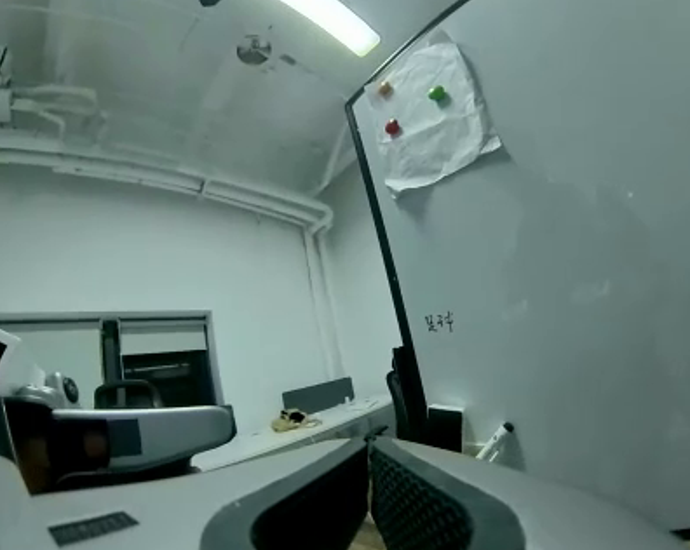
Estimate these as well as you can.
1. Which has the larger depth value, the spot at column 223, row 133 or the spot at column 283, row 429?
The spot at column 223, row 133
2. What's the depth to the spot at column 356, row 343?
2.7 m
3. What's the range from the camera to the spot at column 314, row 331?
2.7 m
4. I need the actual distance from the spot at column 283, row 429 to the spot at column 223, row 133, not the on-screen one.
2.8 m
5. Depth-wise, which is further back, the spot at column 471, row 234 or the spot at column 197, row 140?
The spot at column 197, row 140
6. Depth reading at the spot at column 197, row 159?
2.6 m
